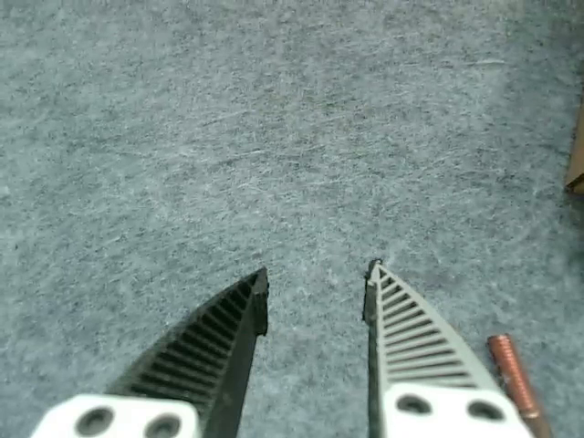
From the camera, how far is the surface at (563, 282) (centimetres)?
17.3

How much distance separates the camera from the surface at (115, 19) (centimetres)?
24.0

From where the camera stands, is the surface at (217, 278) or the surface at (361, 70) closer?
surface at (217, 278)

